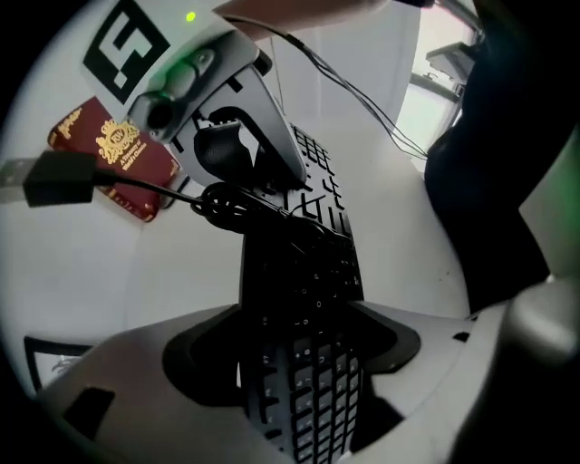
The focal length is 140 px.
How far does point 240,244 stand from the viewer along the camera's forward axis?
0.182 meters

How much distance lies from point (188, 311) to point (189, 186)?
25.2 cm

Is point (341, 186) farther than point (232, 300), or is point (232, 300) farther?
point (341, 186)

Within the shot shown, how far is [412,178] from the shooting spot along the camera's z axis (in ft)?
0.651

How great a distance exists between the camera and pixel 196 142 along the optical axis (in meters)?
0.088

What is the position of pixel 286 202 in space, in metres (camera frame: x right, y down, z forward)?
(-0.003, -0.027, 0.117)

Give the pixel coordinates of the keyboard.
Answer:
(307, 272)

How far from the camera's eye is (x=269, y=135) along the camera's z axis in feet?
0.268

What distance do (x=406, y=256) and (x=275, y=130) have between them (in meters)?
0.204

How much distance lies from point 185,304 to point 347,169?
0.333 metres

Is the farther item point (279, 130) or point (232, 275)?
point (232, 275)

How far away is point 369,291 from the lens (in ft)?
0.455

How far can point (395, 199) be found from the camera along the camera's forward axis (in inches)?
7.21

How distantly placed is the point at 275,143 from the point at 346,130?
0.313 meters

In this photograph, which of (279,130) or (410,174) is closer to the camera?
(279,130)

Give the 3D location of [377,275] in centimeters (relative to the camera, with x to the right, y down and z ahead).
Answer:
(10.4, 5.0, 14.5)

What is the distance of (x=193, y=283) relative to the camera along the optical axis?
0.165 m

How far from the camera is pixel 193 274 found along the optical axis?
0.560 ft
